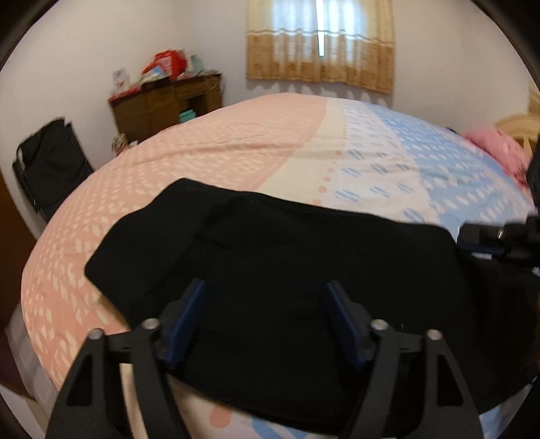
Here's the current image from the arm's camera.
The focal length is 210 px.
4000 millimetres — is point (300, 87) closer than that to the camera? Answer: yes
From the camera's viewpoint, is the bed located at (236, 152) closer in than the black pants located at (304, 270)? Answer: no
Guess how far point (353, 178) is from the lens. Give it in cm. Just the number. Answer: 24.4
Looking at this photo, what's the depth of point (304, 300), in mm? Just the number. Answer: 108
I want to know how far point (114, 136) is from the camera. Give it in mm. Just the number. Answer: 1383
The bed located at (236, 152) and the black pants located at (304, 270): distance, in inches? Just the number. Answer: 9.1
